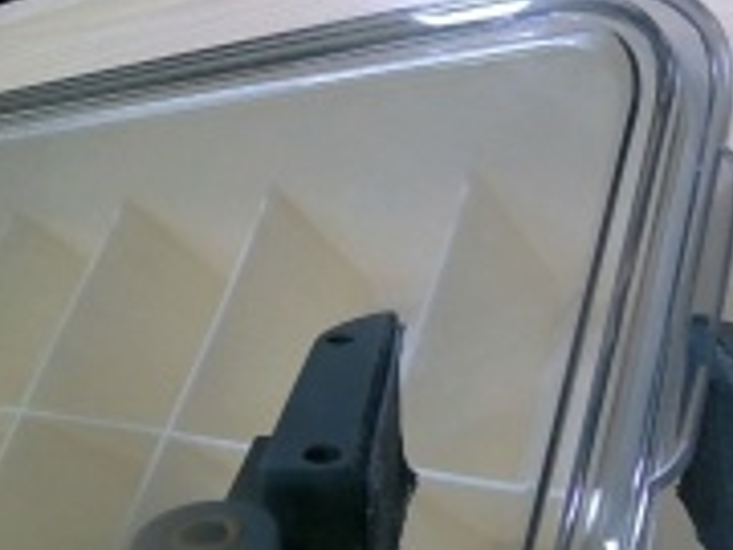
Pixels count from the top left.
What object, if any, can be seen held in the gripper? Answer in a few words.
Nothing visible

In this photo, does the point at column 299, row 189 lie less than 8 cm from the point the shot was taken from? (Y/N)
N

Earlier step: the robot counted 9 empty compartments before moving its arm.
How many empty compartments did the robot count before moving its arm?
The robot counted 9 empty compartments.

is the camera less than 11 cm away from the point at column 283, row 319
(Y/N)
N

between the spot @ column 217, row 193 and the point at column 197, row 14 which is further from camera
the point at column 197, row 14

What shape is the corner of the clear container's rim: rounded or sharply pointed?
Rounded

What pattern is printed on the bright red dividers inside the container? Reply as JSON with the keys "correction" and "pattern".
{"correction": "The dividers are pale and whitish, not bright red.", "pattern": null}

